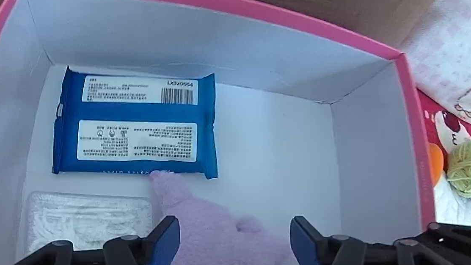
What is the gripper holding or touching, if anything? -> It doesn't appear to be holding anything; a fuzzy lilac item is between its fingers.
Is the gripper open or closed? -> It looks open.
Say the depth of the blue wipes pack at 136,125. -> 8.9 inches
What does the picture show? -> A white-lined box with a pink rim holds a blue packet, a fuzzy lilac item and a clear-wrapped white item, with dark gripper fingers at the bottom edge.
